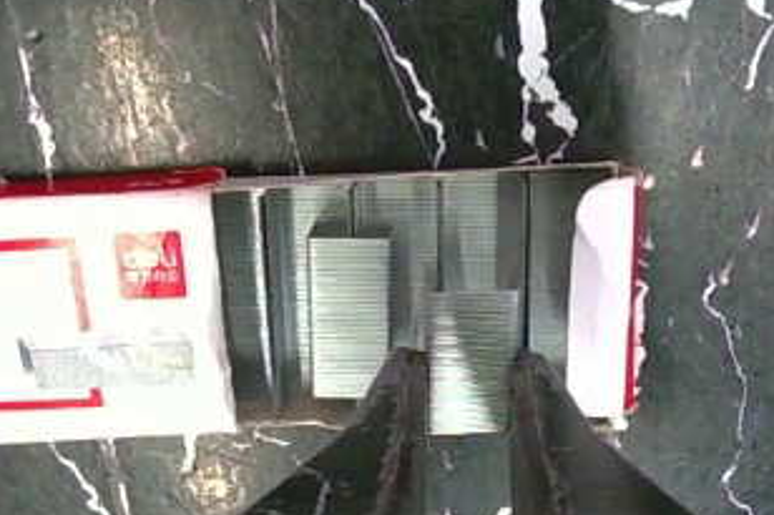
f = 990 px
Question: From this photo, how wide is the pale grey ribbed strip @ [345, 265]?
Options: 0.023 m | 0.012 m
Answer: 0.012 m

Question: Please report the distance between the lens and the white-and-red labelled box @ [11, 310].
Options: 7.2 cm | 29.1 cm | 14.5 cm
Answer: 14.5 cm

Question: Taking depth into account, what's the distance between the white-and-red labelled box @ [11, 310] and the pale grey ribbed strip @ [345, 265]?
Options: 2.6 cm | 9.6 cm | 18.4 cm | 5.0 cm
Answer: 5.0 cm

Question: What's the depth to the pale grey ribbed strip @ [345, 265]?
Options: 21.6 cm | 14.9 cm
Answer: 14.9 cm

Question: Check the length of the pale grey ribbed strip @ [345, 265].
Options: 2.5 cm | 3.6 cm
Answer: 2.5 cm

